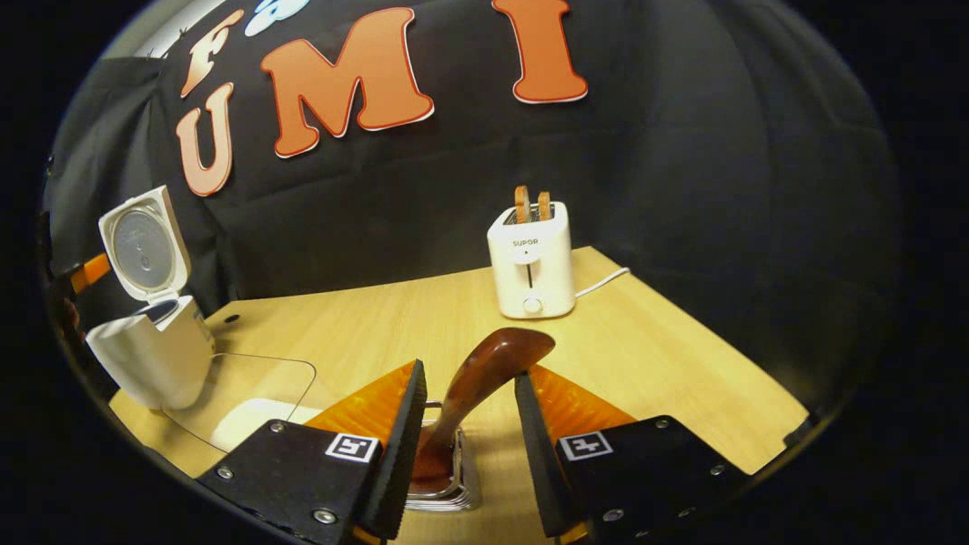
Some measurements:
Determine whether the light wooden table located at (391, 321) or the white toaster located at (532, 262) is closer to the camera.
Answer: The white toaster.
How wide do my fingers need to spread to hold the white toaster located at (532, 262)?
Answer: 11.7 cm.
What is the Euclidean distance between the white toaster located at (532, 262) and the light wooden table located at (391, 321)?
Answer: 29.0 cm.
